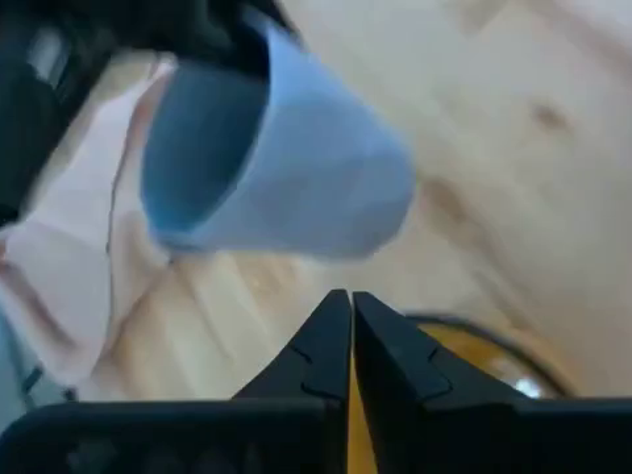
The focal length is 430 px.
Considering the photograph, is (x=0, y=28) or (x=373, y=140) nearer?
(x=0, y=28)

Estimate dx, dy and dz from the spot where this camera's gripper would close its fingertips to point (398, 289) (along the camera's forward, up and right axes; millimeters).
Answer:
(144, -12, 38)

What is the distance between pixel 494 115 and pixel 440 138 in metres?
0.031

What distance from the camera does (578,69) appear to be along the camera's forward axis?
0.699 ft

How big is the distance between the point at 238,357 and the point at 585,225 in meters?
0.234

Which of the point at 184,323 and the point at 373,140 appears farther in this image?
the point at 184,323

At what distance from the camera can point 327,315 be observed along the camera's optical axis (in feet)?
0.291

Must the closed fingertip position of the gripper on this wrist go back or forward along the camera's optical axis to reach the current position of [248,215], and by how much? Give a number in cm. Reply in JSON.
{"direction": "forward", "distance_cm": 2.8}

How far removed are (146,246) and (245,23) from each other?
0.232 m

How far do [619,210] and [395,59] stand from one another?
0.151 metres

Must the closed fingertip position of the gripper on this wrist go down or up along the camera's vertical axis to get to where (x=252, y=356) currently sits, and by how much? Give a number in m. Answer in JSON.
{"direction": "down", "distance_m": 0.066}

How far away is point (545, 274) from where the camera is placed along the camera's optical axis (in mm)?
213

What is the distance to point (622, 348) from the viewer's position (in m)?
0.194

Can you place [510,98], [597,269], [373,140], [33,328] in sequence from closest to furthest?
1. [373,140]
2. [597,269]
3. [510,98]
4. [33,328]

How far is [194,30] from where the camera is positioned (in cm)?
14.1

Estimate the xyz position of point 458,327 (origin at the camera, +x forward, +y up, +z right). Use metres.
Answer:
(0.233, -0.049, 0.078)

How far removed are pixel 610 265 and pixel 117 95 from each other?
1.069 feet

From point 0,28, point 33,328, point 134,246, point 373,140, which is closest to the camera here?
point 0,28

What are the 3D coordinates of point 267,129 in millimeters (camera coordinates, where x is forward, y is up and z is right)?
(127, 32, -14)

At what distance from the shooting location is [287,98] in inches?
5.20

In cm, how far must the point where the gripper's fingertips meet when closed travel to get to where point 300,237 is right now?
5.9

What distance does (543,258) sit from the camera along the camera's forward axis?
0.703 feet

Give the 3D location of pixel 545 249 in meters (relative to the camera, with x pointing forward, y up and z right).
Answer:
(0.214, -0.006, 0.116)

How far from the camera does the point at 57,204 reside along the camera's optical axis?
32.6 cm

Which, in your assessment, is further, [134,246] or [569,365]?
[134,246]

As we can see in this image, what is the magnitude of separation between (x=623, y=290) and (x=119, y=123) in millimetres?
320

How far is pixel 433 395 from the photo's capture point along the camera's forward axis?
0.060 m
